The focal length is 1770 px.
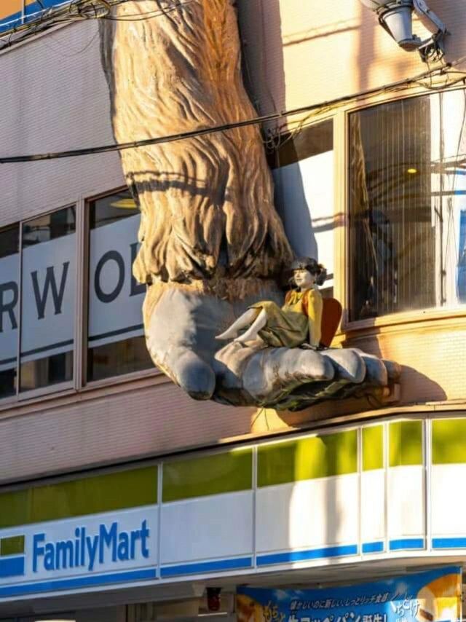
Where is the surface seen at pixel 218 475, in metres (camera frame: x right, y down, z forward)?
(-0.14, 1.56, 16.73)

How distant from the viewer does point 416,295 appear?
52.8 ft

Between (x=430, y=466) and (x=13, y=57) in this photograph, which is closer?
(x=430, y=466)

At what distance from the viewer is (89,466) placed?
18094mm

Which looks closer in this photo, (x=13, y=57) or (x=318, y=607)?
(x=318, y=607)

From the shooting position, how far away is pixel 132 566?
57.3 ft

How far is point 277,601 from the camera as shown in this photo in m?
17.1

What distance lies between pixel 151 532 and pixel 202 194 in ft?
11.0

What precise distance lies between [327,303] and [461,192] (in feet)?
5.19

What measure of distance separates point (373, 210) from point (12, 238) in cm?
558

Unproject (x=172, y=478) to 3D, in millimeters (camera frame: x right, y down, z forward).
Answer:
(-594, 1632, 17234)

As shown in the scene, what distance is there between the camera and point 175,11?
57.8ft

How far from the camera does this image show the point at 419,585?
622 inches

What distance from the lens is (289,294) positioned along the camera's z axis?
16.5 metres

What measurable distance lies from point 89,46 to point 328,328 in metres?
5.35

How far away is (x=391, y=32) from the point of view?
15.9m

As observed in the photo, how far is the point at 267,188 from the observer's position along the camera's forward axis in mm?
17188

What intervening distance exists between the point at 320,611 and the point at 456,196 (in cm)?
410

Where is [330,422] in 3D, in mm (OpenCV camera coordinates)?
(862, 985, 15656)

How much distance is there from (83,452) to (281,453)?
3370mm

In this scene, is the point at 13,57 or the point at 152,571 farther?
the point at 13,57
